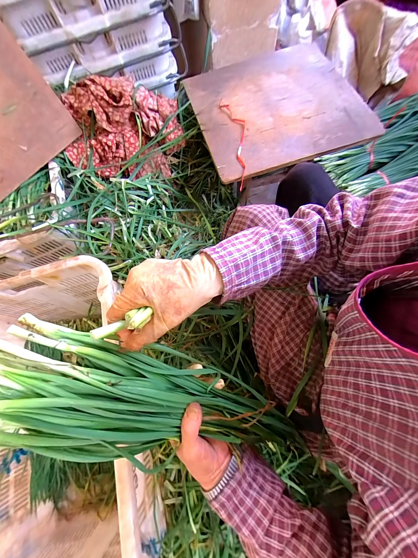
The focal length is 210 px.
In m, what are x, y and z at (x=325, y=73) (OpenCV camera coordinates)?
(0.331, -0.584, 0.586)

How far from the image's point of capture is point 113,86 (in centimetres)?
55.1

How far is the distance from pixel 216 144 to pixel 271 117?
0.170 meters

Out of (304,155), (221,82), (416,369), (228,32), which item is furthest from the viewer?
(228,32)

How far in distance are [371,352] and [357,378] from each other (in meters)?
0.038

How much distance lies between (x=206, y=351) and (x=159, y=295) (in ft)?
1.002

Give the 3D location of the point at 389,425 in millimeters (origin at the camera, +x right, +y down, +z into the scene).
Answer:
(146, 118, 167)

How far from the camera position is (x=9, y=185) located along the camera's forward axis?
550mm

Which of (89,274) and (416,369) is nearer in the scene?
(416,369)

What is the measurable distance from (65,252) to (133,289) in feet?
1.927

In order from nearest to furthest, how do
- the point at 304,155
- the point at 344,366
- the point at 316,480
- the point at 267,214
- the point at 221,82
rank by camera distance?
the point at 344,366 < the point at 267,214 < the point at 304,155 < the point at 316,480 < the point at 221,82

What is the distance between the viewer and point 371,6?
71.2cm

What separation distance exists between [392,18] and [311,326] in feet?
3.540

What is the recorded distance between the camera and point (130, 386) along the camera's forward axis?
0.687 ft

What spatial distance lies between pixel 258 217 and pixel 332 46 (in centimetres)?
88.2

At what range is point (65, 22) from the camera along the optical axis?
0.545 metres

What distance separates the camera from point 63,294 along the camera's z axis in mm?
593

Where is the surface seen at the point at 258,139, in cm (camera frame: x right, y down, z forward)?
(12.8, -35.9, 52.9)

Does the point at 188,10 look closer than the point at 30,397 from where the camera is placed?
No

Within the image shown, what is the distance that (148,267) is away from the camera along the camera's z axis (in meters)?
0.221

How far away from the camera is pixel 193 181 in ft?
2.257

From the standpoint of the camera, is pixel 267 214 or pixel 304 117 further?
pixel 304 117

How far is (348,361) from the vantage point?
226 mm
